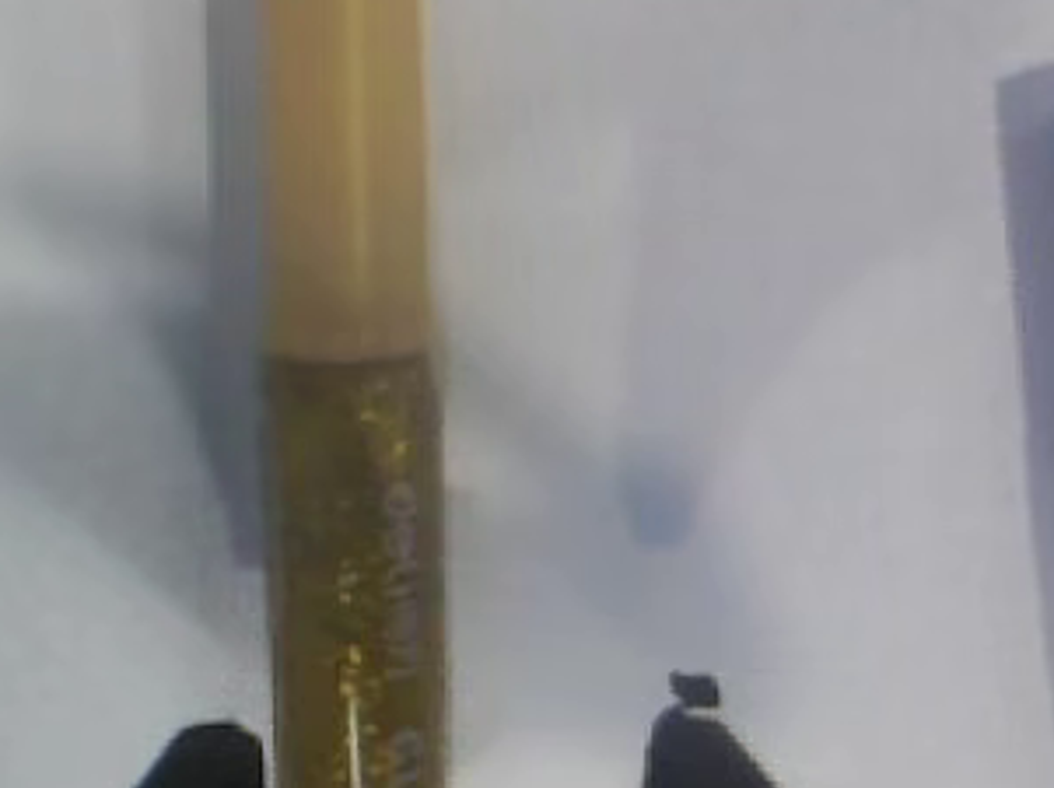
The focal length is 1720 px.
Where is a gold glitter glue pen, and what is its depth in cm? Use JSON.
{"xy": [341, 8], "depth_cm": 12.7}
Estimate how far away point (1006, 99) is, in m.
0.137
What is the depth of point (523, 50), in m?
0.135
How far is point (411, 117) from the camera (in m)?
0.130
